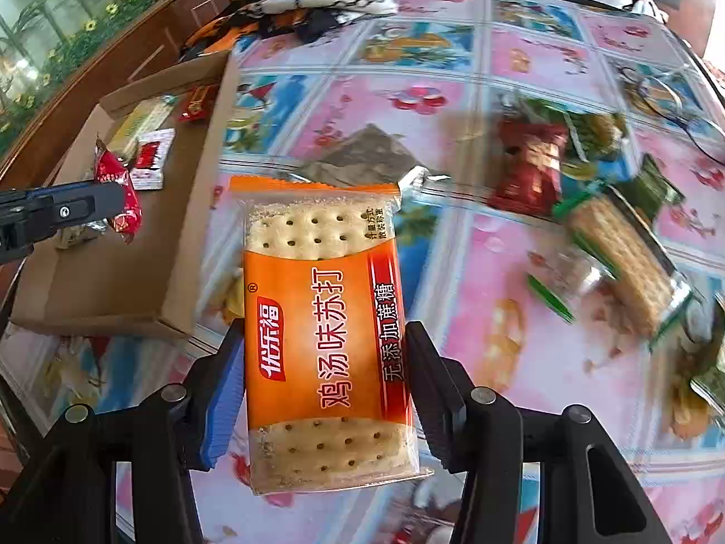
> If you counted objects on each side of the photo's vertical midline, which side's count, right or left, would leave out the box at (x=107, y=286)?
Right.
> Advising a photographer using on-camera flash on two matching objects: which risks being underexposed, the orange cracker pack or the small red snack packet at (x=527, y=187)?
The small red snack packet.
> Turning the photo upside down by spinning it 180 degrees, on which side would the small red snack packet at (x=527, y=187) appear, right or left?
Left.
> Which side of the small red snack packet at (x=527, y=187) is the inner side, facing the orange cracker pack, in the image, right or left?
Left.
